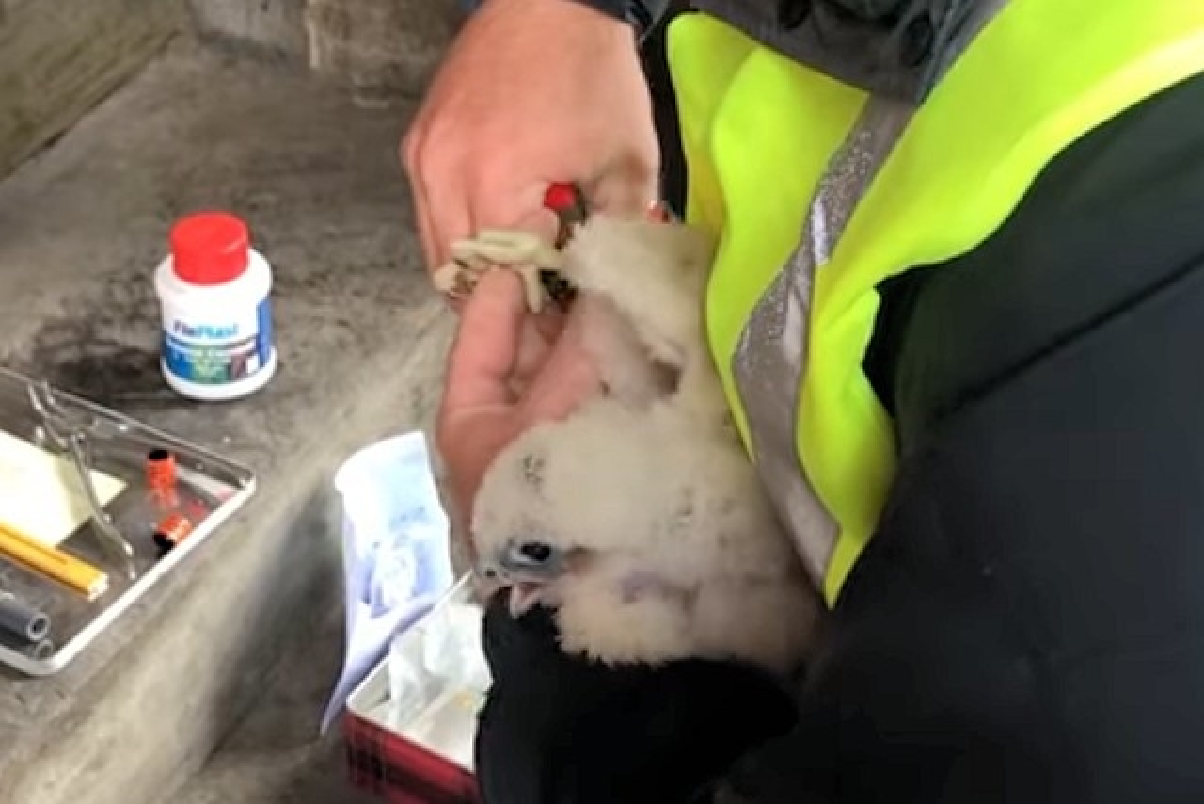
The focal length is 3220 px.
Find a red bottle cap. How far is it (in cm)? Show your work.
Pixel: (209, 247)
Edges: (172, 253), (249, 243)
Size in the image = sqrt((249 - 172)**2 + (253 - 243)**2) = 78 px
Real size ~ 4.2 cm
Depth = focal length * real size / size in the image = 3220 * 4.2 / 78 = 173.4 cm
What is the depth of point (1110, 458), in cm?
93.5
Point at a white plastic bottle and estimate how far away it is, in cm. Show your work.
Pixel: (215, 309)
Edges: (207, 213), (222, 400)
Size in the image = sqrt((222 - 207)**2 + (400 - 213)**2) = 188 px
Real size ~ 10.2 cm
Depth = focal length * real size / size in the image = 3220 * 10.2 / 188 = 174.7 cm
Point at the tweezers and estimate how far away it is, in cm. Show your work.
Pixel: (78, 450)
Edges: (40, 385), (132, 577)
Size in the image = sqrt((132 - 40)**2 + (577 - 385)**2) = 213 px
Real size ~ 11.7 cm
Depth = focal length * real size / size in the image = 3220 * 11.7 / 213 = 176.9 cm
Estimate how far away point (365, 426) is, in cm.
184.7
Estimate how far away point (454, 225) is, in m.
1.276
